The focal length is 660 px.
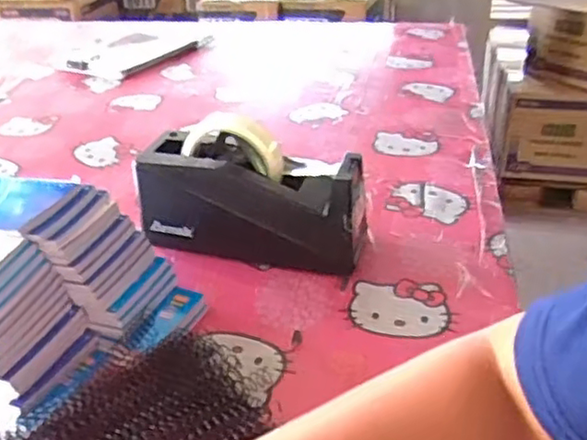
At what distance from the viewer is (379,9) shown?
78.69 inches

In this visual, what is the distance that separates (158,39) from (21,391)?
93.4 cm

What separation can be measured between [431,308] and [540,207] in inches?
71.59

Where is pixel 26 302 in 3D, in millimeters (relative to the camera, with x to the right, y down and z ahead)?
(-190, 59, 461)

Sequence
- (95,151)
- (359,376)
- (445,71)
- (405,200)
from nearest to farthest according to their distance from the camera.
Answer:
(359,376) → (405,200) → (95,151) → (445,71)

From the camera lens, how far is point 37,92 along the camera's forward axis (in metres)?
1.006

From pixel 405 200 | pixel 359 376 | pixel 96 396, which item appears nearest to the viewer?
pixel 96 396

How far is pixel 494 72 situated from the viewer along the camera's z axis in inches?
96.62

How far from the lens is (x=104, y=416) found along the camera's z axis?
415 millimetres

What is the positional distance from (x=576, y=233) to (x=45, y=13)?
1.967 meters

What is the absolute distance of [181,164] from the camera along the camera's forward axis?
0.578 meters

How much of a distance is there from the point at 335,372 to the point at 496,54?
2.290 meters

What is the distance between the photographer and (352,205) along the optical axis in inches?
21.97

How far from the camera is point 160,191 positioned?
581mm

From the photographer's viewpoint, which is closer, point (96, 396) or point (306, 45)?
point (96, 396)

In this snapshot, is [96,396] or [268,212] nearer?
[96,396]

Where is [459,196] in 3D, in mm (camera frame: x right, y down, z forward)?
(173, -25, 700)

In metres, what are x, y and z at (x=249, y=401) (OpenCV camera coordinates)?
(-0.030, 0.122, 0.445)

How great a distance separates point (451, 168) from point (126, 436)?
487mm

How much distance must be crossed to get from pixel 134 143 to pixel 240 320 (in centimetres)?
38.7

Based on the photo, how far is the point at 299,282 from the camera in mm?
576

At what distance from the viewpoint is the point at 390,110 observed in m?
0.894

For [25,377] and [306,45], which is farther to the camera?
[306,45]
